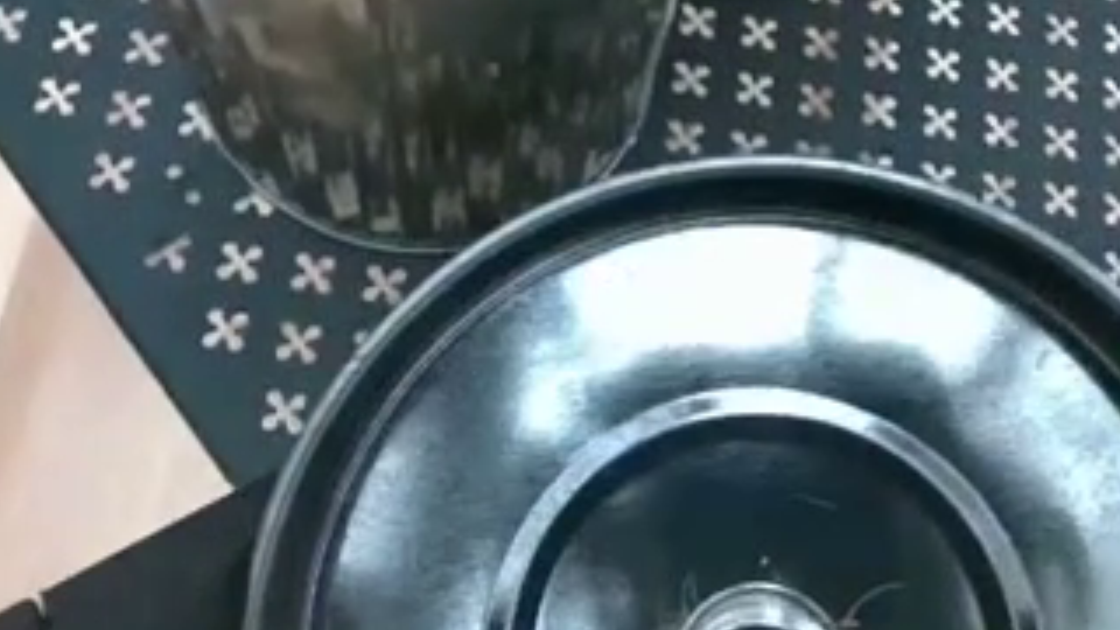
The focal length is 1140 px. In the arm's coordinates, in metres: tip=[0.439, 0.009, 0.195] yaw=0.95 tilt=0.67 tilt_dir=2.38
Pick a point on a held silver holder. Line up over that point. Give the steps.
Held silver holder: pixel (782, 617)
Where the gripper would land: (741, 503)
Offset right in the image ~ -0.002 m
Offset up in the image ~ -0.013 m
Image right, in the arm's axes = (cos(yaw), sin(yaw)) = (cos(0.95), sin(0.95)) = (0.582, 0.813)
Image up, in the arm's axes = (-sin(yaw), cos(yaw)) = (-0.813, 0.582)
Move = offset right * image right + offset up * image up = -0.002 * (0.582, 0.813) + (-0.013) * (-0.813, 0.582) = (0.009, -0.009) m
New position = tip + move = (0.439, 0.009) + (0.009, -0.009) = (0.448, 0.000) m
Distance to move = sqrt(0.009**2 + (-0.009)**2) = 0.013 m
Lined up before the move (within 0.02 m)? 0.013 < 0.02, so yes
